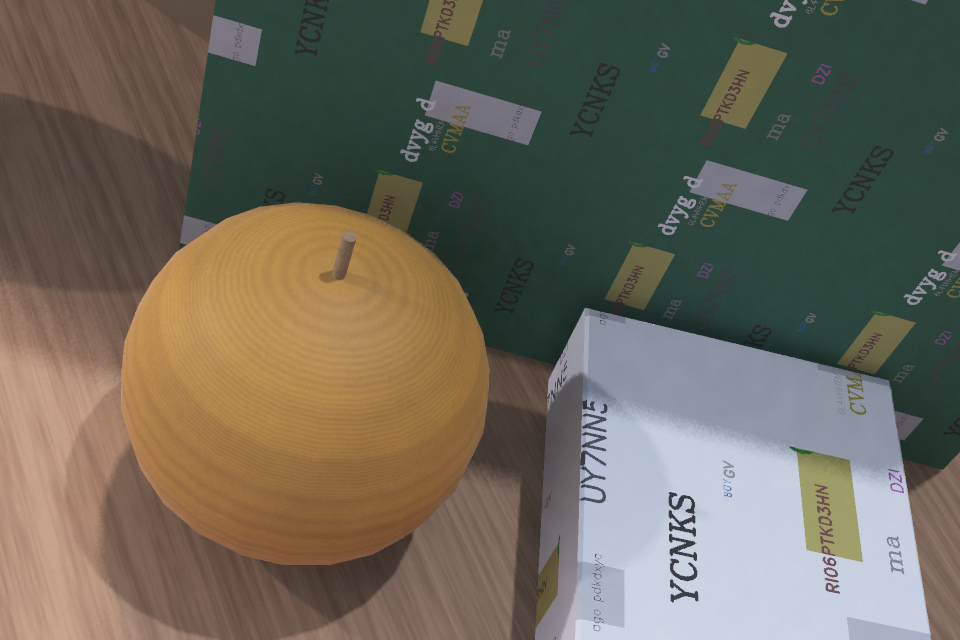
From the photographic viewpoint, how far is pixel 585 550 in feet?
0.85

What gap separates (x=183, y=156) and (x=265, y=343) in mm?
122

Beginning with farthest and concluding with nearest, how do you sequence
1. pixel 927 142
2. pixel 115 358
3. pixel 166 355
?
pixel 115 358 > pixel 927 142 > pixel 166 355

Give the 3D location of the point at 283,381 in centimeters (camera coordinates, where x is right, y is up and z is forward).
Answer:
(-3.3, -1.0, 22.9)

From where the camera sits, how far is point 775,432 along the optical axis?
0.29 metres

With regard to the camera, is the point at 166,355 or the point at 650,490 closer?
the point at 166,355

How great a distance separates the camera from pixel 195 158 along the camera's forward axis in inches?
11.40

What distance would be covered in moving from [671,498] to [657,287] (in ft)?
0.17

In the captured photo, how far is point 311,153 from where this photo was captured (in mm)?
284

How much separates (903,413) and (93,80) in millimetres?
219

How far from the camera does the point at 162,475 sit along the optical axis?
242mm

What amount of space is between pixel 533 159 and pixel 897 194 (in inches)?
2.92

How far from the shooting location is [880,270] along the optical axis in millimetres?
290

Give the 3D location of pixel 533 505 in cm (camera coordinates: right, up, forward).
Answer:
(1.2, -4.1, 29.9)

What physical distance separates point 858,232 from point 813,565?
0.228ft

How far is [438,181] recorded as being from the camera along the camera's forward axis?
11.26 inches

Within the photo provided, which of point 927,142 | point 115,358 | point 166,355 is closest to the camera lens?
point 166,355

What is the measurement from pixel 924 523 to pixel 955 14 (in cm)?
13.6

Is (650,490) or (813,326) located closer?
(650,490)

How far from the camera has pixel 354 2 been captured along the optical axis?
25.5cm

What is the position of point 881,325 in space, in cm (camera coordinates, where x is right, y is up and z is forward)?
(9.0, -0.1, 30.2)

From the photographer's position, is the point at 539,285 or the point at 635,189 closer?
the point at 635,189

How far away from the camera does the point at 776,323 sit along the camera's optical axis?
30.6 cm
